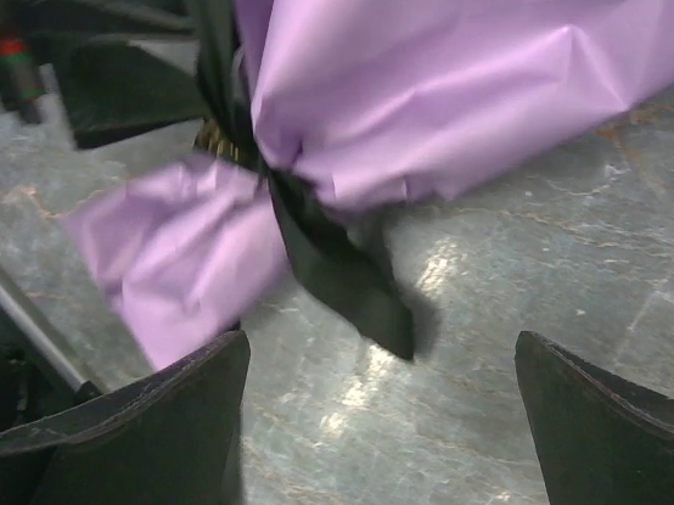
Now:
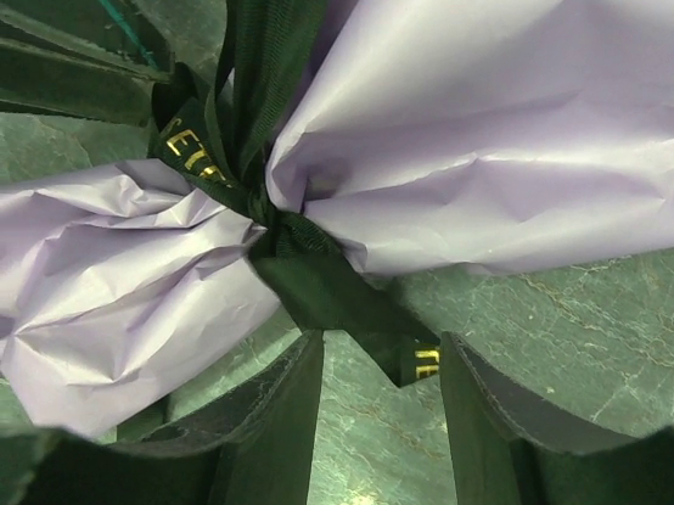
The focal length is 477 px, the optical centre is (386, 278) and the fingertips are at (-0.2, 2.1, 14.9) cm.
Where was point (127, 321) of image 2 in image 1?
[188, 268]
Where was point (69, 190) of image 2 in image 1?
[150, 186]
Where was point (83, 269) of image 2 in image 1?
[159, 237]
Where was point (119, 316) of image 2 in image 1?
[183, 265]
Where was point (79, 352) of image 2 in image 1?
[162, 294]
